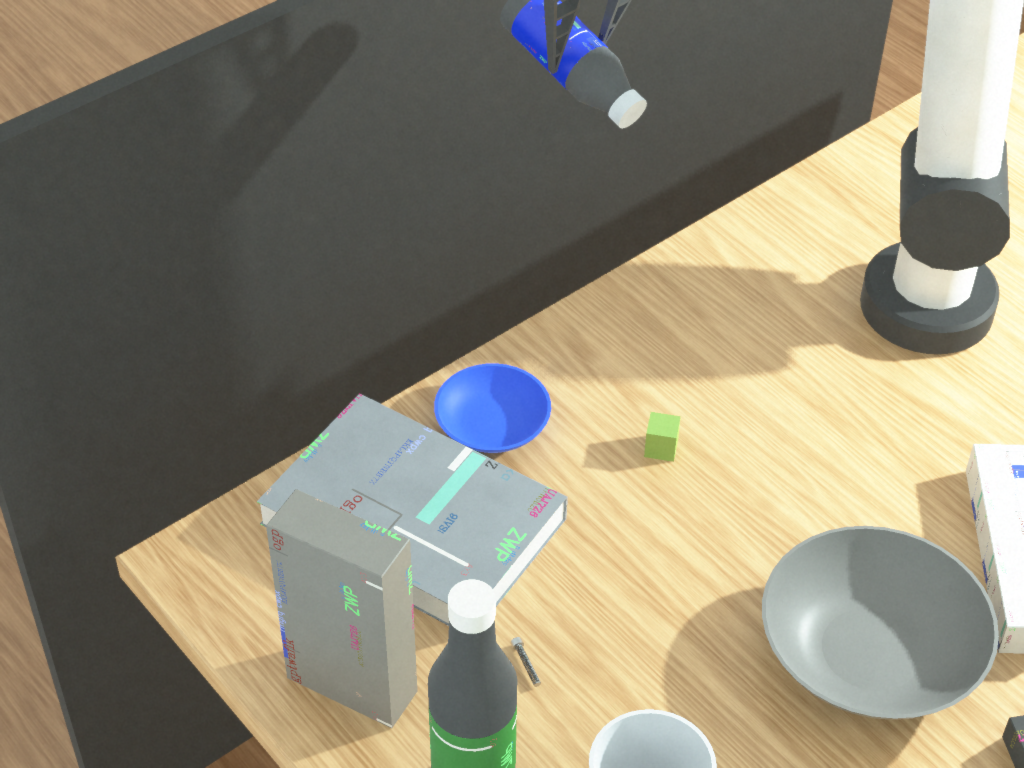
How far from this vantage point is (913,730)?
4.573 feet

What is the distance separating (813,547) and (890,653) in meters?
0.10

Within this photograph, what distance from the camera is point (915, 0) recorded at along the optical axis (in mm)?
3214

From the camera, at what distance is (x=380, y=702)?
4.500 ft

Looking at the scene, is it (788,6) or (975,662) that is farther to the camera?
(788,6)

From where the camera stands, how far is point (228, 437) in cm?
184.3

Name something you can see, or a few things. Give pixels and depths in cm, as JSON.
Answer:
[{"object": "box", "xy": [344, 606], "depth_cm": 130.4}, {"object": "bottle", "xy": [472, 687], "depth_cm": 122.3}]

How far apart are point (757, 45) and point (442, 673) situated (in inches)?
40.73

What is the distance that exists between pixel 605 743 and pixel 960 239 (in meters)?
0.55

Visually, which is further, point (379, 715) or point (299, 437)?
point (299, 437)

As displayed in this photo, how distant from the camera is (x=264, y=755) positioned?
219.1cm

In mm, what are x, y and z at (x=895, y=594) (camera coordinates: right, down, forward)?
(300, 164, 1468)

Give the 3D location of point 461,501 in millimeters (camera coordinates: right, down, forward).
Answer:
(-40, 94, 1501)

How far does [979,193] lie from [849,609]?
35.6 centimetres

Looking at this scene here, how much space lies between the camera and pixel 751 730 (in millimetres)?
1393

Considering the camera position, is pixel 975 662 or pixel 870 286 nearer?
pixel 975 662

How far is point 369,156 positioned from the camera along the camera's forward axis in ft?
5.69

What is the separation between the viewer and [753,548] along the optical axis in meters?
1.51
